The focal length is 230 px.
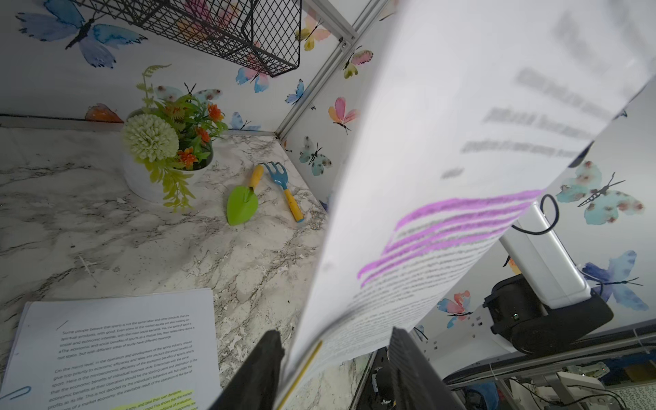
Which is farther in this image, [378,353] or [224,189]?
[378,353]

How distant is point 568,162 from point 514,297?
0.38 m

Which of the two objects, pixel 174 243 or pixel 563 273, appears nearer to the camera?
pixel 563 273

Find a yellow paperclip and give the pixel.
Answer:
(305, 366)

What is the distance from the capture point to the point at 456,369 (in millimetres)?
420

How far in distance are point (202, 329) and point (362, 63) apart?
0.79 metres

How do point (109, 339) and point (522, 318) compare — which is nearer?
point (109, 339)

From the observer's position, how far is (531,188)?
0.286ft

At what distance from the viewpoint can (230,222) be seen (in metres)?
0.52

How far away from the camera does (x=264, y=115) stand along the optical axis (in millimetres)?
787

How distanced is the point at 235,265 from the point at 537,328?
20.33 inches

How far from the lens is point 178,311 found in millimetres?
372

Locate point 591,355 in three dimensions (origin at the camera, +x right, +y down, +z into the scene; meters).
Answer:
(0.348, 0.183, 0.305)

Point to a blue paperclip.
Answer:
(15, 393)

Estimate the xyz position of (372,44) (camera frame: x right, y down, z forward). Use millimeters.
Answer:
(130, -480, 715)

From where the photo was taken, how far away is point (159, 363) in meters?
0.33

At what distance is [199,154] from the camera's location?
1.308 ft

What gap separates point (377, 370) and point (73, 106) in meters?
0.82

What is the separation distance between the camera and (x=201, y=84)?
54.3 centimetres
